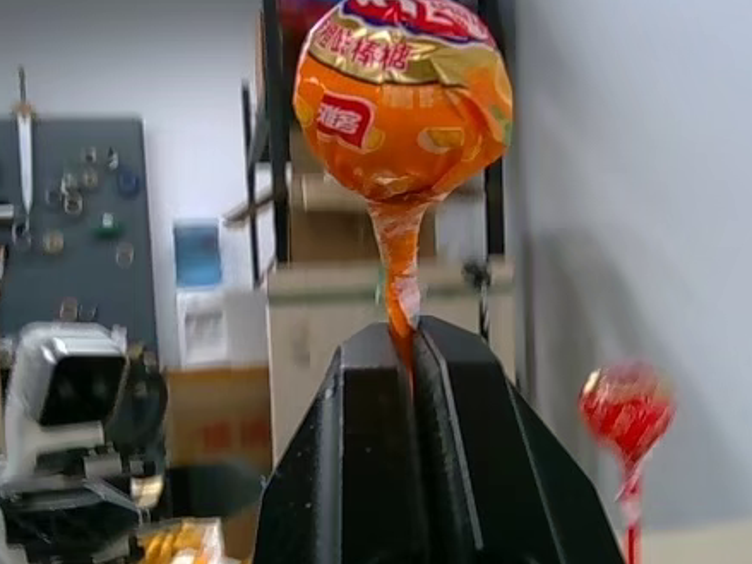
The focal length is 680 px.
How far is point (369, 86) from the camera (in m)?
0.091
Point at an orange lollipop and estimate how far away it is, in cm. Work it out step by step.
Position in the image: (403, 88)
Endpoints: (347, 188), (512, 114)
Size in the image = √((512 − 347)² + (188 − 114)²) = 181 px
Actual size ≈ 2.6 cm
Distance = focal length × actual size ÷ size in the image = 680 × 2.6 ÷ 181 = 9.8 cm
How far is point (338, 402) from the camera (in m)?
0.073
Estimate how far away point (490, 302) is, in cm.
108.4
